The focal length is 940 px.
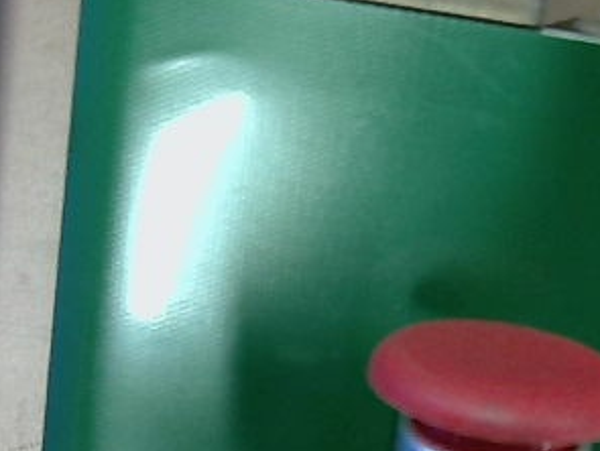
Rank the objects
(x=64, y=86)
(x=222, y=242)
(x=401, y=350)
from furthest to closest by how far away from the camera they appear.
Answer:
(x=64, y=86) → (x=222, y=242) → (x=401, y=350)

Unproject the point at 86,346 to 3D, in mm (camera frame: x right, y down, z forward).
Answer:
(-38, 22, 175)

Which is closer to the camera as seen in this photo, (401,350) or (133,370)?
(401,350)

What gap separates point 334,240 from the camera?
16.6 cm

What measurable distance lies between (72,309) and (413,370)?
0.220 ft

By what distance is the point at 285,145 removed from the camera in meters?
0.164

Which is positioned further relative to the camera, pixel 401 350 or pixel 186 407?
pixel 186 407

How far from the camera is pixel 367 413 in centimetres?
17.1

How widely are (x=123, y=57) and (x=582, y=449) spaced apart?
9.9 centimetres

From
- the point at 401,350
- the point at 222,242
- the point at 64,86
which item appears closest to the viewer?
the point at 401,350

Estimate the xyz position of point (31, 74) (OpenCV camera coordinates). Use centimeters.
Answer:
(-6.5, -3.7, 23.8)

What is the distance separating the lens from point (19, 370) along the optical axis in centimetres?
25.2

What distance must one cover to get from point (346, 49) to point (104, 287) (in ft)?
0.197

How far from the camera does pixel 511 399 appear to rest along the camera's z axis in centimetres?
13.3

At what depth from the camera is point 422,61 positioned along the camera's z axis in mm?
159

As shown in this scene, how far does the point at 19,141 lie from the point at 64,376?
84 mm

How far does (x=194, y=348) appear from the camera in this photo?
172 mm

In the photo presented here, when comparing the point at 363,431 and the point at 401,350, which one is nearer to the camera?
the point at 401,350

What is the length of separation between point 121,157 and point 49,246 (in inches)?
3.39

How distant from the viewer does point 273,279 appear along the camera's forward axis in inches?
6.64

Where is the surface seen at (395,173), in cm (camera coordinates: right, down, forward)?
(1.7, -0.9, 16.3)

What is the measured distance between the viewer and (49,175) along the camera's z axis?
242mm
